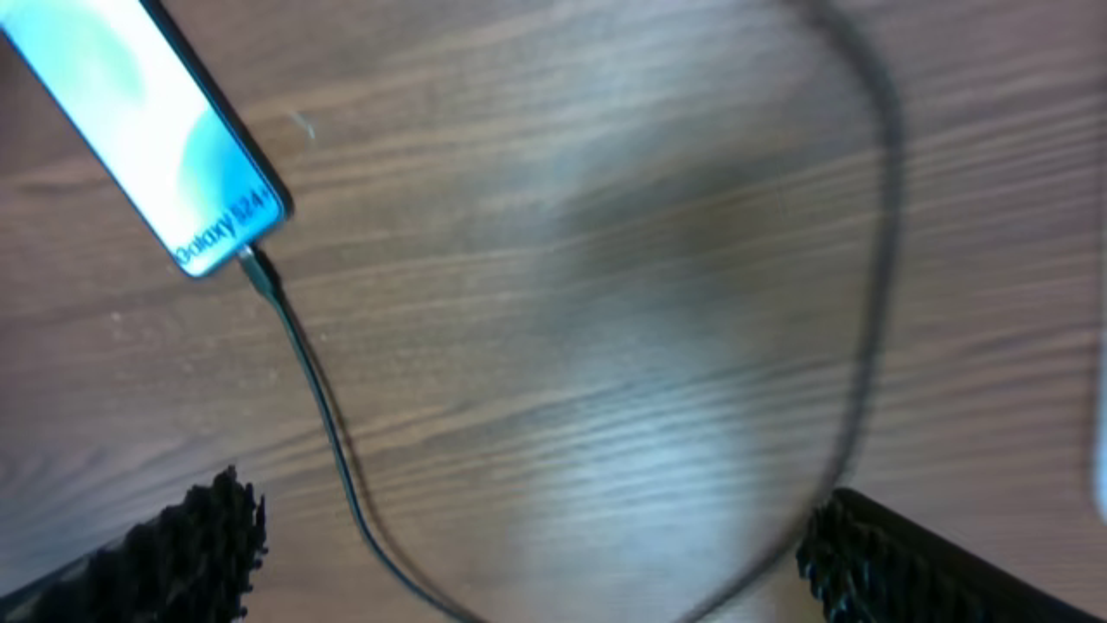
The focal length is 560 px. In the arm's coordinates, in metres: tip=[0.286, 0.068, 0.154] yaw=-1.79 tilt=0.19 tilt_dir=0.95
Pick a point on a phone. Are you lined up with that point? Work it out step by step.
Phone: at (106, 51)
Where the gripper would land: (615, 260)
Offset right in the picture: about -0.233 m
Offset up in the picture: about 0.088 m
Picture right, in the arm's axes = (cos(yaw), sin(yaw)) = (cos(-1.79), sin(-1.79)) = (-0.217, -0.976)
Picture up, in the arm's axes = (-sin(yaw), cos(yaw)) = (0.976, -0.217)
Move = offset right * picture right + offset up * picture up = -0.233 * (-0.217, -0.976) + 0.088 * (0.976, -0.217) = (0.136, 0.208) m
New position = tip + move = (0.286, 0.068) + (0.136, 0.208) = (0.422, 0.276) m
Length of the move = sqrt(0.136^2 + 0.208^2) = 0.249 m
Lined up (within 0.02 m)? 0.249 >= 0.02, so no
